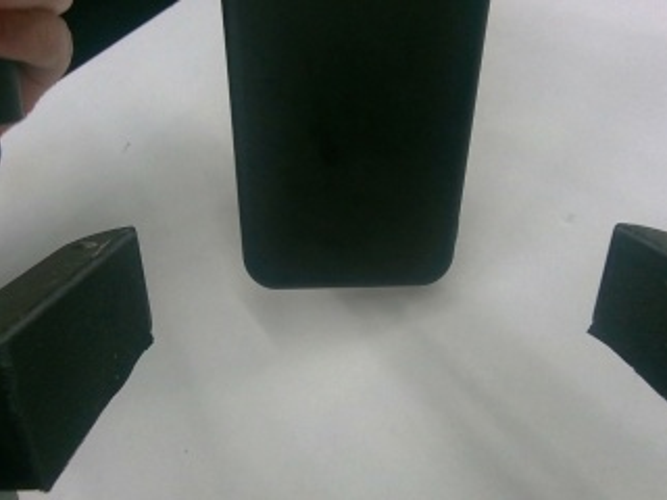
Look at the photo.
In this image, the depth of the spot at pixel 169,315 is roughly 22.2 centimeters.
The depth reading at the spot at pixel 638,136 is 20.0 centimeters.
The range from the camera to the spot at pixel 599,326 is 8.7 centimeters.
